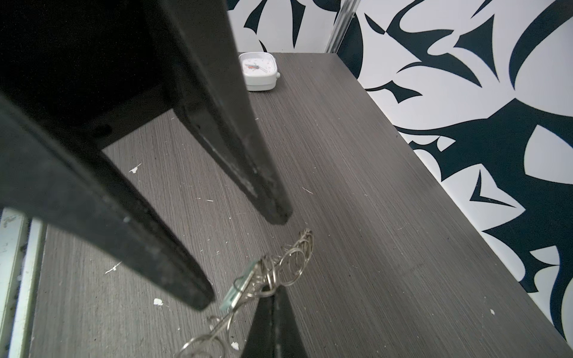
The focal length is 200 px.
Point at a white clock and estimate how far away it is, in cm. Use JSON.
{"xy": [261, 73], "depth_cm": 46.1}
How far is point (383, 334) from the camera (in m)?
0.279
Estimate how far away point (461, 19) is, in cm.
41.5
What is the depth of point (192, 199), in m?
0.317
